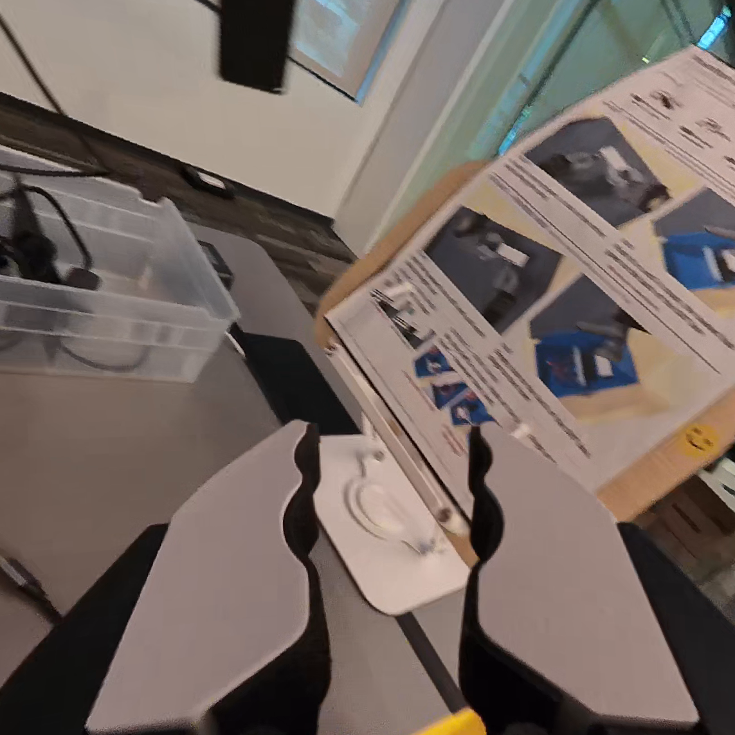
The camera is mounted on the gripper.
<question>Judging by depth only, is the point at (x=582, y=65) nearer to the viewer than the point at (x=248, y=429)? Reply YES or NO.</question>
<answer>NO</answer>
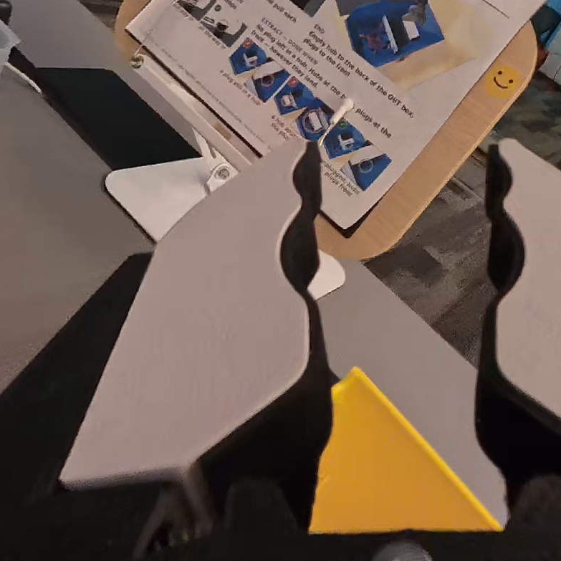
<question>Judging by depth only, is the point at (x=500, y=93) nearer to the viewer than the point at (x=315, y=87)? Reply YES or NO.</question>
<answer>YES</answer>
